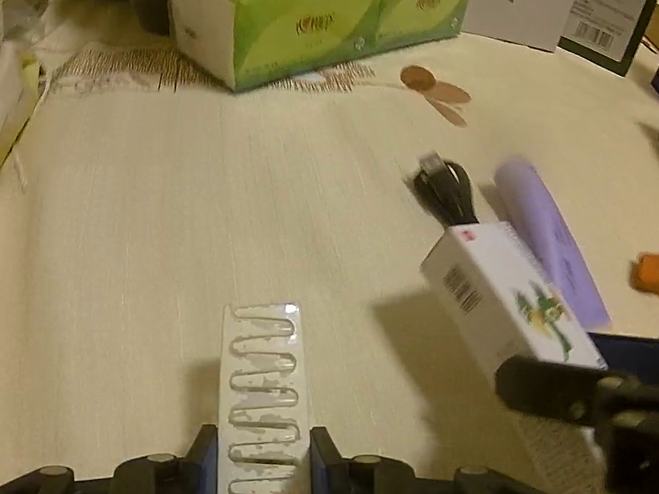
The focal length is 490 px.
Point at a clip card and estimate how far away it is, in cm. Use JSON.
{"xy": [263, 425], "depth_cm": 14.1}
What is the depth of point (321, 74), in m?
0.340
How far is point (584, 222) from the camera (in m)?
0.273
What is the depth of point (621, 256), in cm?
25.9
